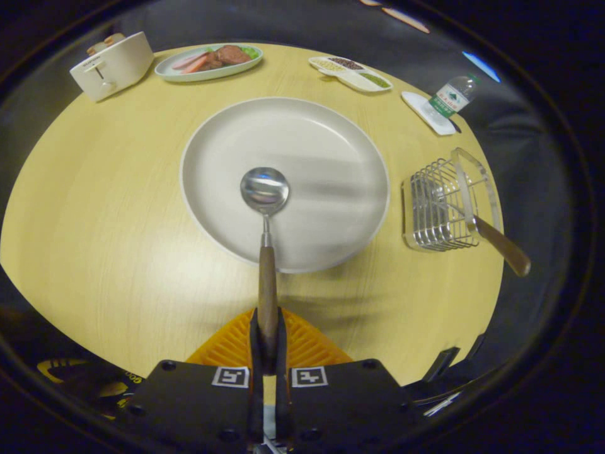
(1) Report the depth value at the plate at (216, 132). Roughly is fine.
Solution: 191 mm.
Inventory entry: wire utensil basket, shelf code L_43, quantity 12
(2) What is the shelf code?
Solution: L_43
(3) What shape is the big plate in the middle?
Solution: The big plate is round.
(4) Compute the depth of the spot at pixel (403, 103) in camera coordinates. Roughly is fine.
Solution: 336 mm or so.
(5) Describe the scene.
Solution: A light wood-toned table holds a large pale plate in the middle, with a white toaster, a dish of food, a sectioned tray and a bottle toward the far side. A wire basket with a wooden-handled utensil stands on the right. A gripper reaches in from the bottom of the view.
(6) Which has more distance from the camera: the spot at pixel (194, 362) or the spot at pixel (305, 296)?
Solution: I think the spot at pixel (305, 296).
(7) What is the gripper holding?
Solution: It is holding a spoon by its brown handle.
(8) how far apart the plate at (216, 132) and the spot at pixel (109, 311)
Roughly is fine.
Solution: Straight line: 264 mm.
